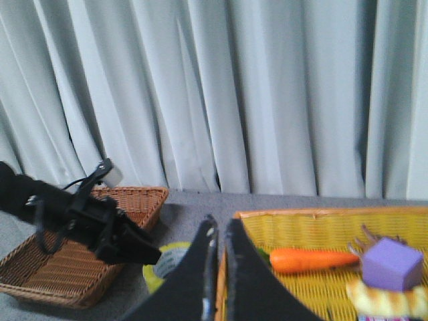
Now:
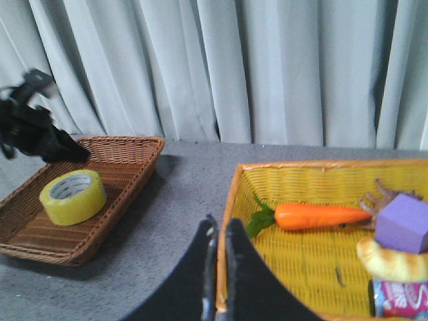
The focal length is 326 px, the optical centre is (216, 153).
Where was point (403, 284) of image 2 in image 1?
[386, 319]
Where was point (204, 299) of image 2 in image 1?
on the gripper
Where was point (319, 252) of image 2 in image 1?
[312, 294]
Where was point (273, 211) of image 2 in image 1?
[268, 256]
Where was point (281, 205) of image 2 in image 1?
[275, 250]
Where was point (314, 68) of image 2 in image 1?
[303, 125]
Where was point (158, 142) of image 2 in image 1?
[162, 191]
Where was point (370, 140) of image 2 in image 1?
[360, 190]
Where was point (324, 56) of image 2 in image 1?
[311, 115]
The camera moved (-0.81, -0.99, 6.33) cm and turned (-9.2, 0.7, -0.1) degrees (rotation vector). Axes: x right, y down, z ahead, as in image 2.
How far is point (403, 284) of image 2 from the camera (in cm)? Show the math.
Match in image 1: (386, 319)
Lens distortion: small
Without the rotation = (386, 319) rotated by (9.2, -0.7, 0.1) degrees = (370, 257)
Shift in x = 370 - 403 = -33 px
Pixels from centre = 370 - 216 = 154 px
Depth = (focal length * move right - pixels from centre * move ahead) / shift = (326 * (-0.81) - 154 * 6.33) / (-33) = (-264.06 - 974.82) / (-33) = -1238.88 / (-33) = 37.5 cm
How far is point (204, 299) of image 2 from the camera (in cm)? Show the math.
Match in image 1: it moves with the camera, so can't triangulate
Depth: about 7.4 cm
